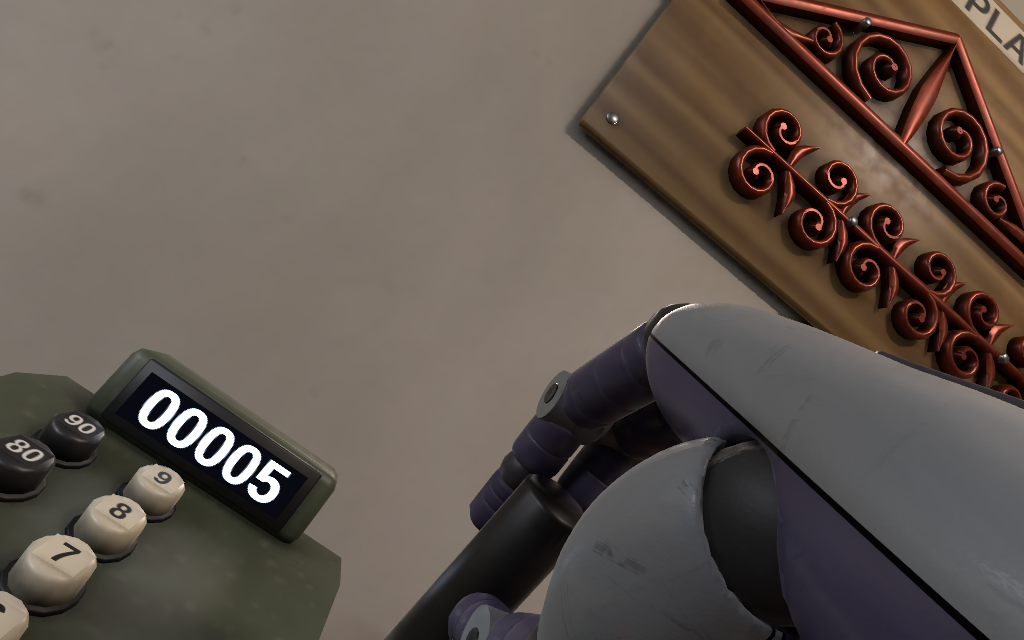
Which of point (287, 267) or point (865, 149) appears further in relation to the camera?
point (865, 149)

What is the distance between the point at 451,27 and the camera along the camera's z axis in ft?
1.91

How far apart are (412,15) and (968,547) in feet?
2.08

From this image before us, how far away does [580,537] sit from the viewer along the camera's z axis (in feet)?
0.30

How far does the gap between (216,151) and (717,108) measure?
52.3 cm

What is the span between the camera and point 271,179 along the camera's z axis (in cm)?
51.4

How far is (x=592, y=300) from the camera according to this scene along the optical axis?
1.921 ft

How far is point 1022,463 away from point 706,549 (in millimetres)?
35

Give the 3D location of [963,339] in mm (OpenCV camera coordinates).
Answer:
(551, 24, 691)

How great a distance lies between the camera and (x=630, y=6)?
25.50 inches

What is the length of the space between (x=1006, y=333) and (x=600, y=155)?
579 millimetres

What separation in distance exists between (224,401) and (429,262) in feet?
0.93

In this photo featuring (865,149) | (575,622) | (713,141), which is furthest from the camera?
(865,149)

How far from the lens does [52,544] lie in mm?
186

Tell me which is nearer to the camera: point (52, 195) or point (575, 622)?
point (575, 622)

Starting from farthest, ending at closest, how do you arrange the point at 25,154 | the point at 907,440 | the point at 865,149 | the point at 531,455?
the point at 865,149 > the point at 25,154 > the point at 531,455 > the point at 907,440

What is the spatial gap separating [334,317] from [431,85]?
0.829 ft

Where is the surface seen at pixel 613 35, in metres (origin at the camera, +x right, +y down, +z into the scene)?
(0.114, -0.320, 0.636)

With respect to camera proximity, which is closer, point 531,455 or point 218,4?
point 531,455

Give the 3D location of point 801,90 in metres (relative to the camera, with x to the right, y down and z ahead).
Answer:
(0.348, -0.276, 0.681)

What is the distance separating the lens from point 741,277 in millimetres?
640

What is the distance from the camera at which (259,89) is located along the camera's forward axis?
20.53 inches

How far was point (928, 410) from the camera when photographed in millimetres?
64
